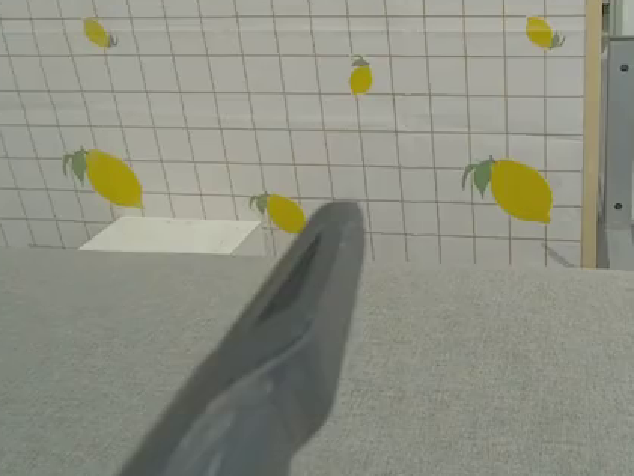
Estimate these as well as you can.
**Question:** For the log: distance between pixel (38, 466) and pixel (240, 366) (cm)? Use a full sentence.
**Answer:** Pixel (38, 466) and pixel (240, 366) are 30.5cm apart.

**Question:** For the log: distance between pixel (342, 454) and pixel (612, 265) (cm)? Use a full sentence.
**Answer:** Pixel (342, 454) and pixel (612, 265) are 79.4cm apart.

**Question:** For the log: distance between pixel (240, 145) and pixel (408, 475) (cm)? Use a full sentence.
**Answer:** Pixel (240, 145) and pixel (408, 475) are 80.7cm apart.

